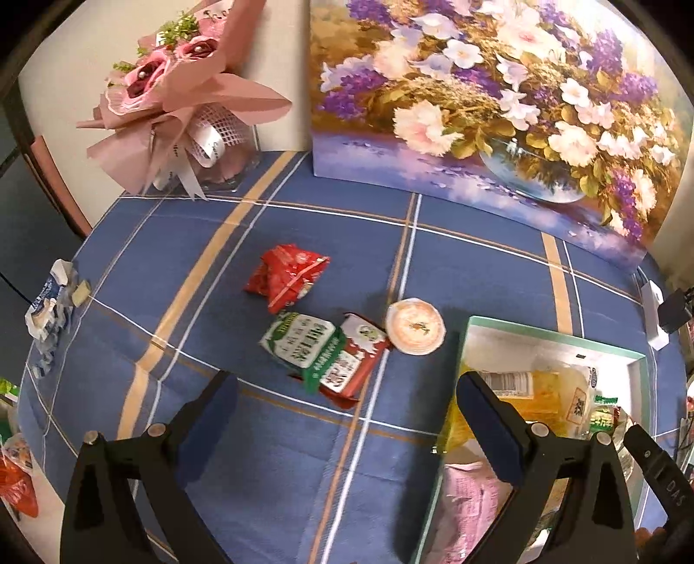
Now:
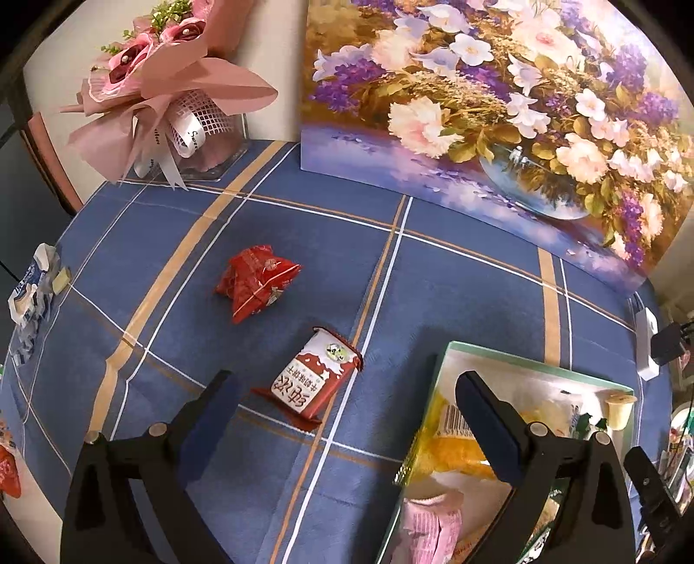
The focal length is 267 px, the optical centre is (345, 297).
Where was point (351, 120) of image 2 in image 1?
[360, 126]
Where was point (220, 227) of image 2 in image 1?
[243, 231]
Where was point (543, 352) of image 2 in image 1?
[556, 325]
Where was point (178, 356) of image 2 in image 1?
[211, 353]
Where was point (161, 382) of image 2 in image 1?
[195, 379]
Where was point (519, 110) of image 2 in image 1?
[511, 105]
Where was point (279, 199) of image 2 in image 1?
[297, 203]
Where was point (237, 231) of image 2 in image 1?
[261, 234]
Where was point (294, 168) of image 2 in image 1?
[307, 175]
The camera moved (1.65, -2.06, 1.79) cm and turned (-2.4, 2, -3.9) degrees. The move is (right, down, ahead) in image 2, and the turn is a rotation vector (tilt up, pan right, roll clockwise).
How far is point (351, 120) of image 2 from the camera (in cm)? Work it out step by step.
Same point in image 1: (360, 126)
Lens distortion: too large to triangulate
Estimated depth ≈ 26.8 cm
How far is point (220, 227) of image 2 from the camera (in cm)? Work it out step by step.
Same point in image 1: (243, 231)
Lens distortion: too large to triangulate
Estimated depth ≈ 28.9 cm
